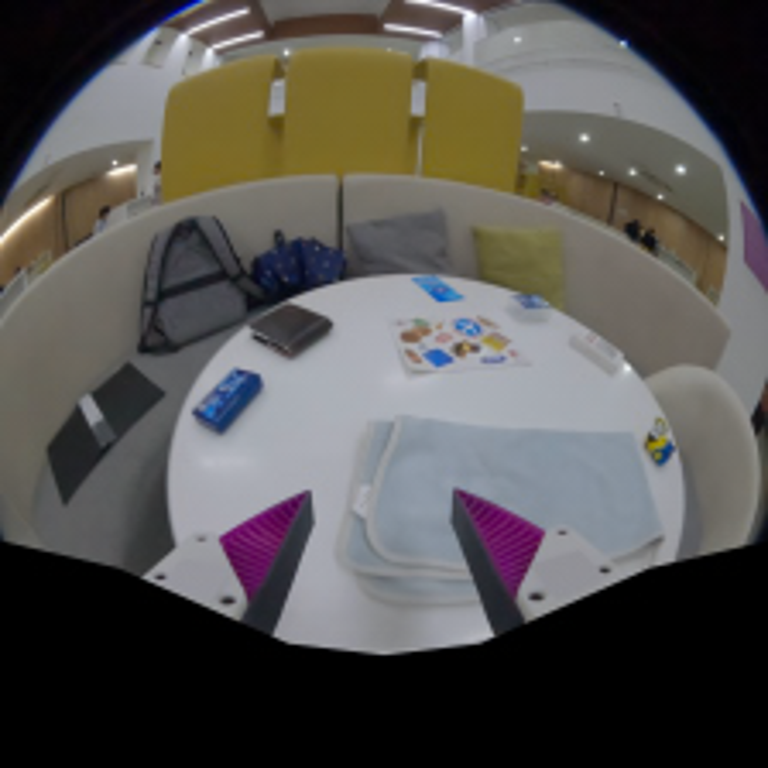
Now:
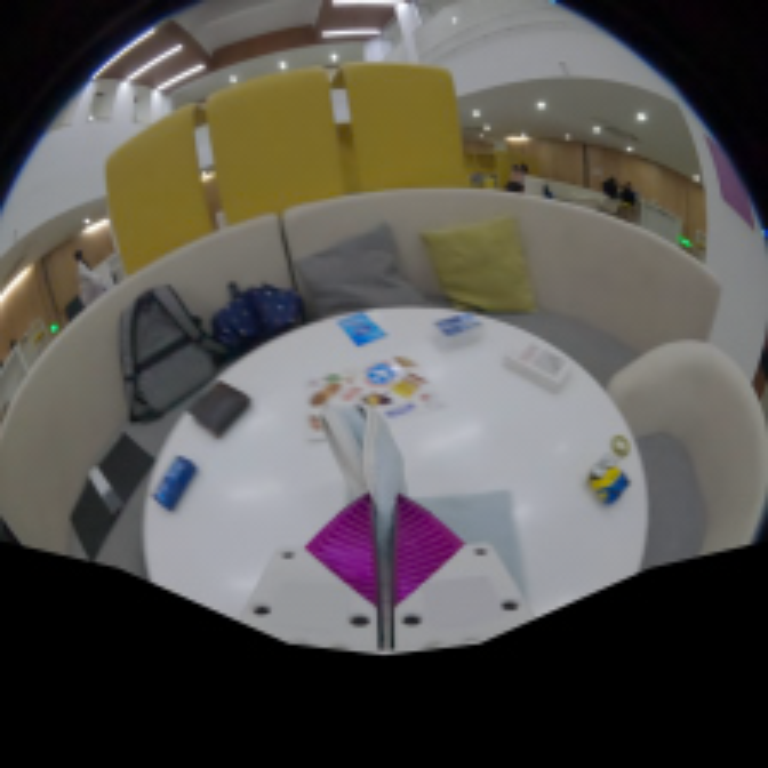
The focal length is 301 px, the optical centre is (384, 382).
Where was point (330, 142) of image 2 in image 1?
[402, 124]
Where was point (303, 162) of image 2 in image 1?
[373, 135]
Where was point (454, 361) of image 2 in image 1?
[530, 331]
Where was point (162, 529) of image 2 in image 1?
[201, 454]
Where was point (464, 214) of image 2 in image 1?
[515, 218]
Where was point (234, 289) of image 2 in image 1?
[280, 238]
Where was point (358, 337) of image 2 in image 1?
[437, 294]
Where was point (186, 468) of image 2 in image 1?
[250, 381]
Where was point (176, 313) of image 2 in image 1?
[218, 246]
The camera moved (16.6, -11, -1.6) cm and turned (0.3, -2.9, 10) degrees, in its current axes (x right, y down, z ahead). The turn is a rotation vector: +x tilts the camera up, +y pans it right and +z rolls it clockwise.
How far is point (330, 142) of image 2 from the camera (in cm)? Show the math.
In image 1: (402, 124)
Lens distortion: too large to triangulate
Estimated depth ≈ 99.4 cm
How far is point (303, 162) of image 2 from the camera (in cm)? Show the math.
In image 1: (373, 135)
Lens distortion: too large to triangulate
Estimated depth ≈ 101.6 cm
